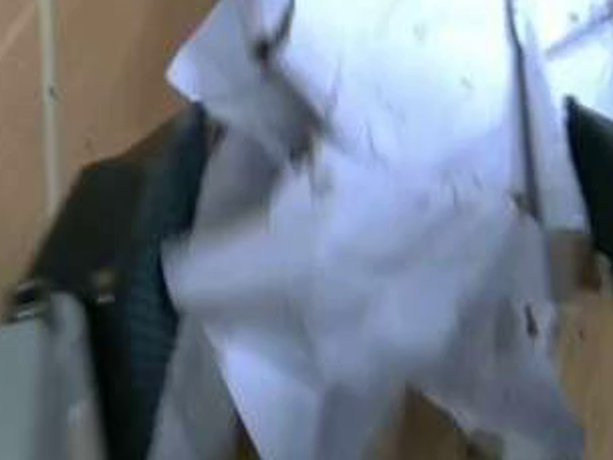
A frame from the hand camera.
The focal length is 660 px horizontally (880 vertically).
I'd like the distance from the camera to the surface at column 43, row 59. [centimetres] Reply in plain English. Seen from the camera, the surface at column 43, row 59 lies at a depth of 18.1 cm.
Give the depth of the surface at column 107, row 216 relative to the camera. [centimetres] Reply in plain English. Looking through the camera, the surface at column 107, row 216 is about 10.6 cm away.
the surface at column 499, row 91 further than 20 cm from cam no
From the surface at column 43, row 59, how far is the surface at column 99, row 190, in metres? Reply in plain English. The straight-line distance between the surface at column 43, row 59 and the surface at column 99, row 190 is 0.086 m.
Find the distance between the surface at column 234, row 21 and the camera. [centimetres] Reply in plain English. The distance from the camera to the surface at column 234, row 21 is 14.6 cm.
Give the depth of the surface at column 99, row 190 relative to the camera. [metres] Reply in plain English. From the viewpoint of this photo, the surface at column 99, row 190 is 0.111 m away.
